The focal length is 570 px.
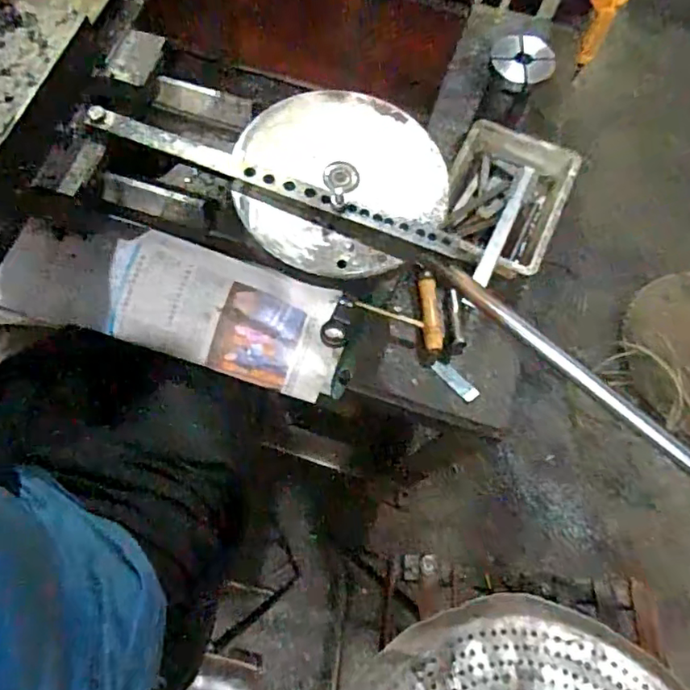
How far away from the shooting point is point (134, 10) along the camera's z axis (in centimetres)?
54.1

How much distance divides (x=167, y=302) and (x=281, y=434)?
0.178m

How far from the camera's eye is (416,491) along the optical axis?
59.7cm

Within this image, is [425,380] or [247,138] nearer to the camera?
[247,138]

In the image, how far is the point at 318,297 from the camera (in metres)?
0.573

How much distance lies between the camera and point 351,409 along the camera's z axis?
0.590 metres

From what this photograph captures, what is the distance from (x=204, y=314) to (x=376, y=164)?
0.224 m

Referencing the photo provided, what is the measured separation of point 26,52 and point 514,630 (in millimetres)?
665

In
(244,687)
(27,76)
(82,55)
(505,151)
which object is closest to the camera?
(27,76)

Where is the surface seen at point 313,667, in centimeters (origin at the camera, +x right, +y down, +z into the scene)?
(-3.4, 32.0, 58.9)

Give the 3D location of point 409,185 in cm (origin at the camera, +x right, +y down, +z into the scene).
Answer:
(5.6, -14.3, 50.2)

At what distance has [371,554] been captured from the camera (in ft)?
1.985

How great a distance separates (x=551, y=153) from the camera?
672 millimetres

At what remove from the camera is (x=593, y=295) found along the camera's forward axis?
144.0cm

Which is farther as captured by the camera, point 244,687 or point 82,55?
point 244,687

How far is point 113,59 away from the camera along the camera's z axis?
49.2 cm

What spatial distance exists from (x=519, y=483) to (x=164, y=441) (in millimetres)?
355

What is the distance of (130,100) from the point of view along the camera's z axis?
1.687 feet

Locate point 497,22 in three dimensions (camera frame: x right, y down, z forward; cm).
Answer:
(21.0, -45.0, 77.9)

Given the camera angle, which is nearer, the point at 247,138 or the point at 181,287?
the point at 247,138

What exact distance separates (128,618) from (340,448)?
0.793 ft

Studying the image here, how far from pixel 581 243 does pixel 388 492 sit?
41.24 inches

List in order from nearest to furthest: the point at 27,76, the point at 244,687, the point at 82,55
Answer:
the point at 27,76
the point at 82,55
the point at 244,687
